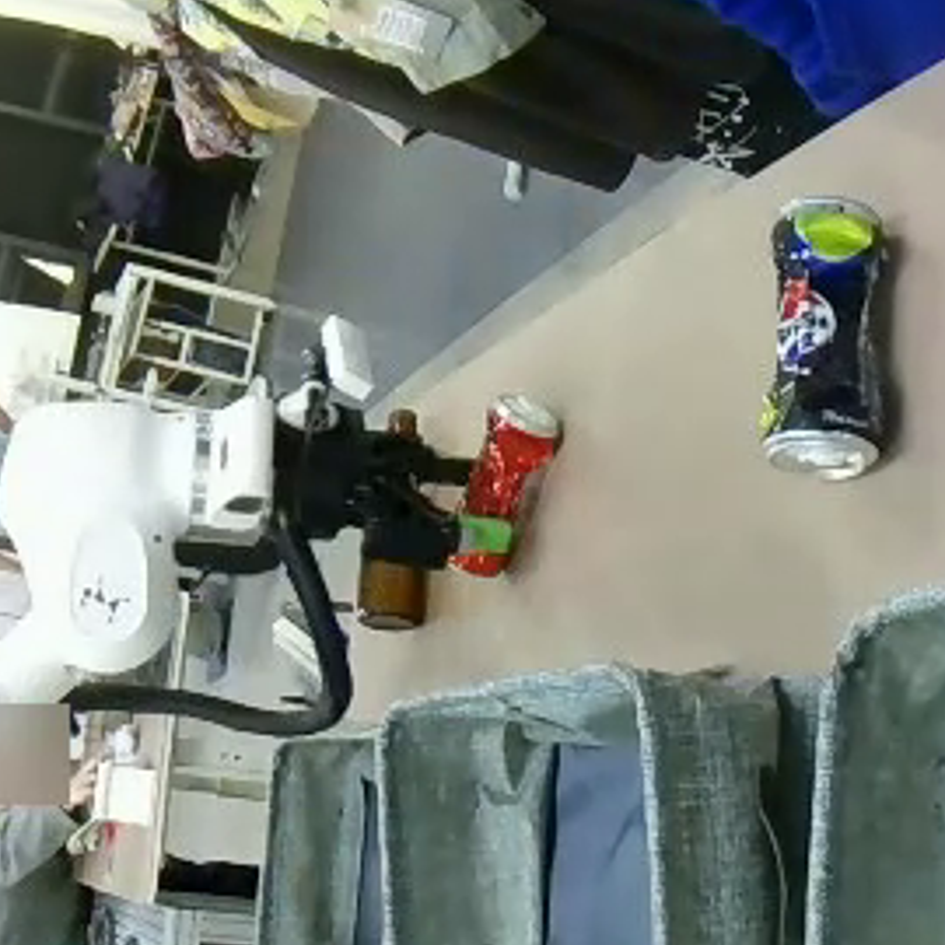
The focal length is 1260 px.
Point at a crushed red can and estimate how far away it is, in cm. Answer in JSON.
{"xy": [519, 428], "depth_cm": 86.1}
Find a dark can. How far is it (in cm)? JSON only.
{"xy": [824, 428], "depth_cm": 55.8}
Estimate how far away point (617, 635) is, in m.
0.768
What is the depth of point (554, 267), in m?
3.006
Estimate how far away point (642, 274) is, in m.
0.809
